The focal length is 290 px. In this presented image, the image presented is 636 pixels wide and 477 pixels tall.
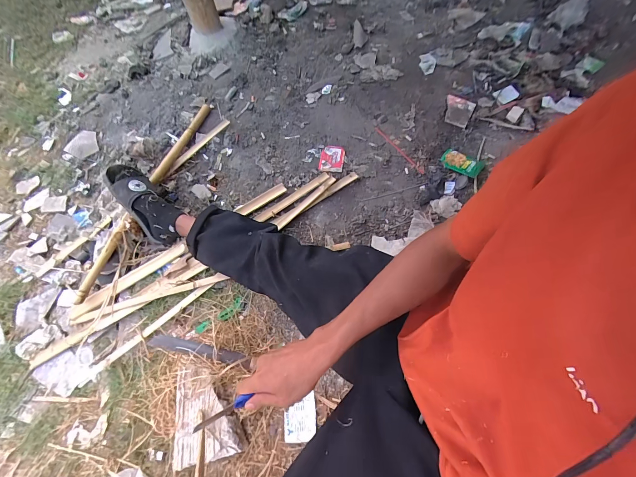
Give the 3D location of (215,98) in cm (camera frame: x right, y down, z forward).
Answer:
(-40.7, -55.4, 115.7)

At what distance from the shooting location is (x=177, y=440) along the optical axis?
24.24 inches

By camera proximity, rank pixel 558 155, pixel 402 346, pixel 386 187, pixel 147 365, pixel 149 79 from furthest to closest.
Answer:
pixel 149 79, pixel 386 187, pixel 147 365, pixel 402 346, pixel 558 155

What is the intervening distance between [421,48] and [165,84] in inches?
42.17

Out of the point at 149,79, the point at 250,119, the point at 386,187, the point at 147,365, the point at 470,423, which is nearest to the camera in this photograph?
the point at 470,423

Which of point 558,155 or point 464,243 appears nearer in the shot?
point 558,155

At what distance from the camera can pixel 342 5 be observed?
141.4 cm

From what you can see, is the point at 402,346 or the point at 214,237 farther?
the point at 214,237

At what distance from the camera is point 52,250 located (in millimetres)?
916

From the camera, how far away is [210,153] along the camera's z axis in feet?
3.418

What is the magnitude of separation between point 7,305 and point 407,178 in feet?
4.003

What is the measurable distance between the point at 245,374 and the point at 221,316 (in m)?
0.161

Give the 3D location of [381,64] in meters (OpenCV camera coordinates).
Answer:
(0.246, -0.670, 1.129)

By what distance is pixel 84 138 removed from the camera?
3.688ft

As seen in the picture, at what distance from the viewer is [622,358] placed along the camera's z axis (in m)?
0.177

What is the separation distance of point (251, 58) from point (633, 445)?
156.4 cm

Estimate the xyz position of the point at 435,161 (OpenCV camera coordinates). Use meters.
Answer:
(0.377, -0.249, 0.941)

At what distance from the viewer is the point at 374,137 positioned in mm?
991

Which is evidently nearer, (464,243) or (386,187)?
(464,243)

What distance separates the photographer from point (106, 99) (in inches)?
49.08

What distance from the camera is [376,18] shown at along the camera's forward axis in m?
1.277

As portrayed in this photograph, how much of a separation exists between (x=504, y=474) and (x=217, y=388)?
0.564 meters

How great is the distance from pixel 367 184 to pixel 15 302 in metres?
1.073
